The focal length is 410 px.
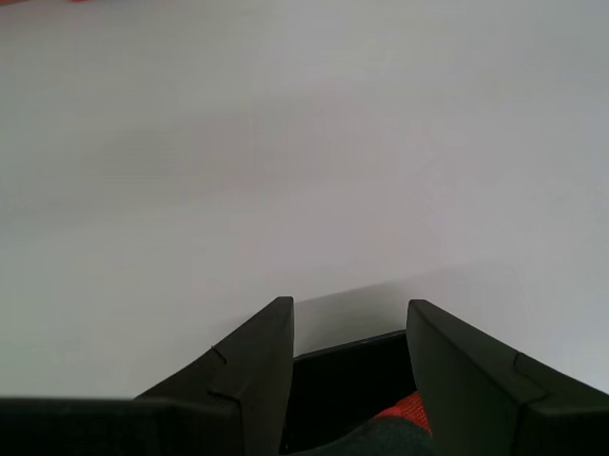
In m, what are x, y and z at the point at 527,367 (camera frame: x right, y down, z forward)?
(0.037, 0.023, 0.066)

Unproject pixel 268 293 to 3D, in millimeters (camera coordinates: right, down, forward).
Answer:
(-26, 48, 302)

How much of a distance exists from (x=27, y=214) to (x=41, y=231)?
0.017 meters

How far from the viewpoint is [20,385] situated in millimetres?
321

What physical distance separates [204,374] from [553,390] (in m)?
0.052

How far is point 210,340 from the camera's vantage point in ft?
1.021

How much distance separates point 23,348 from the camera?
318mm

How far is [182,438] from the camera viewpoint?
0.119 ft

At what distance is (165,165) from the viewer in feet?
1.064

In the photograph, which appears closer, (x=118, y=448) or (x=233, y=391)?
(x=118, y=448)

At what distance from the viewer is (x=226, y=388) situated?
0.059 meters

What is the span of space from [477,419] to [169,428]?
55 mm

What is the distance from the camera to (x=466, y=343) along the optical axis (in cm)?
7.5

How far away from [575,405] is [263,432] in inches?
1.89

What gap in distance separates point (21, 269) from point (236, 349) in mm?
329

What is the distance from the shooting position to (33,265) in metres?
0.324

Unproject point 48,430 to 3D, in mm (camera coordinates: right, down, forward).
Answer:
(-21, 17, 34)

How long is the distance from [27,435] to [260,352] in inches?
1.61

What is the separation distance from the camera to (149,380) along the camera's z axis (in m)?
0.316
